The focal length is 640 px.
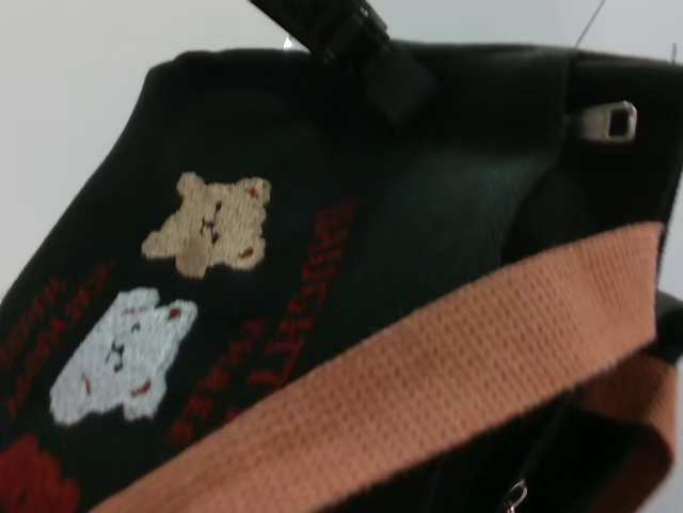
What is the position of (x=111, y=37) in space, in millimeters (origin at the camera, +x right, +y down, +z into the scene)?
(-259, -240, 713)

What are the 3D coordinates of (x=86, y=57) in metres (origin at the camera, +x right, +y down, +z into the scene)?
(-0.283, -0.217, 0.705)

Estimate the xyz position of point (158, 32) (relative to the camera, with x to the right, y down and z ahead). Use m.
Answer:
(-0.215, -0.255, 0.738)

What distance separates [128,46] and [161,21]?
0.05 metres

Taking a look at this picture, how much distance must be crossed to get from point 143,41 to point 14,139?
0.577 feet

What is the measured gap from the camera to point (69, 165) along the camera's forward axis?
73.3cm

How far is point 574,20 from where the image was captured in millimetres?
633

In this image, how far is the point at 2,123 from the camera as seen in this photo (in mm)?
681

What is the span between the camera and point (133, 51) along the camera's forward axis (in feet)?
2.40

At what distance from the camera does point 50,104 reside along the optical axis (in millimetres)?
701

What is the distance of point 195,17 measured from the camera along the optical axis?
755 millimetres

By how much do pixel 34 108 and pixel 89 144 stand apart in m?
0.07

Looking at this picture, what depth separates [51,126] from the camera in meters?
0.71

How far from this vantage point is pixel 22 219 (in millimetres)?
725

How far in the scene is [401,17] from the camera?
73.1 cm
